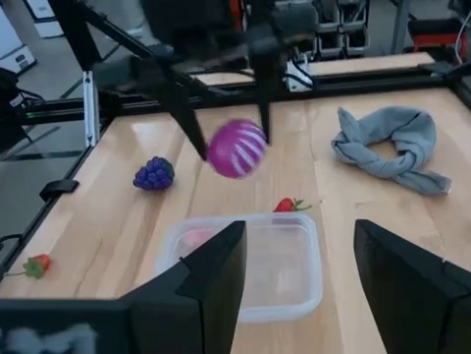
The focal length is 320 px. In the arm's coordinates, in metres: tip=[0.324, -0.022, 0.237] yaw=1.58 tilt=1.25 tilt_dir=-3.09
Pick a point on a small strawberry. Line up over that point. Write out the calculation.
Small strawberry: pixel (37, 265)
Going straight down, the gripper lands: below the image
Offset right in the image ≈ -0.331 m
Offset up in the image ≈ 0.167 m
Image right, in the arm's axes = (cos(yaw), sin(yaw)) = (cos(1.58), sin(1.58)) = (-0.009, 1.000)
Image up, in the arm's axes = (-sin(yaw), cos(yaw)) = (-1.000, -0.009)
Move = offset right · image right + offset up · image up = -0.331 · (-0.009, 1.000) + 0.167 · (-1.000, -0.009) = (-0.164, -0.333) m
New position = tip + move = (0.324, -0.022) + (-0.164, -0.333) = (0.160, -0.355) m
Distance to move = √((-0.164)² + (-0.333)²) = 0.371 m
Lined up before the move (within 0.02 m)? 0.371 ≥ 0.02, so no
